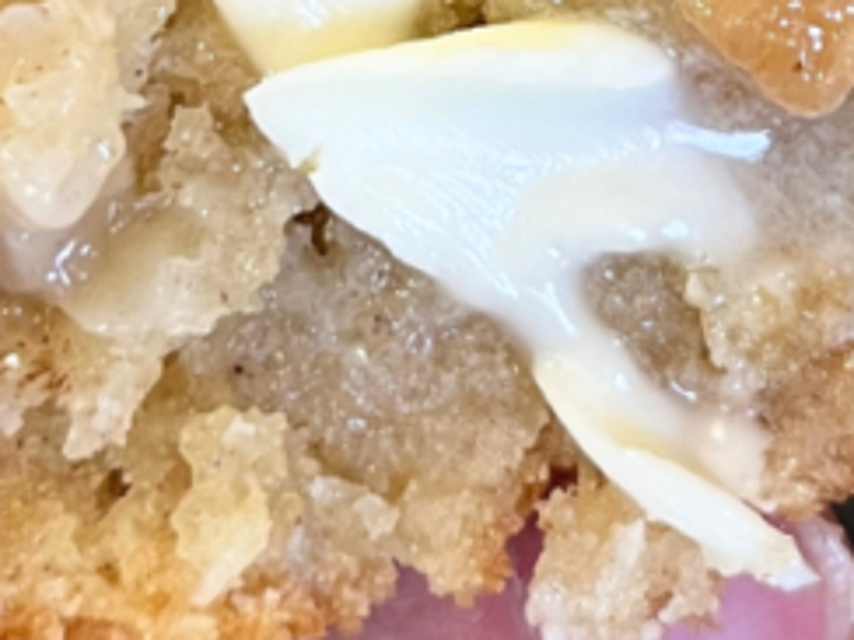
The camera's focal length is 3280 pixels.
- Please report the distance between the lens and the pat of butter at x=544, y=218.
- About 14.2 cm.
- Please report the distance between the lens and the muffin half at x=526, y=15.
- About 14.5 cm.
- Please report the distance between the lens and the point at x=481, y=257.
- About 14.3 cm.
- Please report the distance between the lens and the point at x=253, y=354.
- About 14.7 cm.
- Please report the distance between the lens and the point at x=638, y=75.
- About 14.1 cm.
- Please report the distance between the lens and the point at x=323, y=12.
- About 14.1 cm.
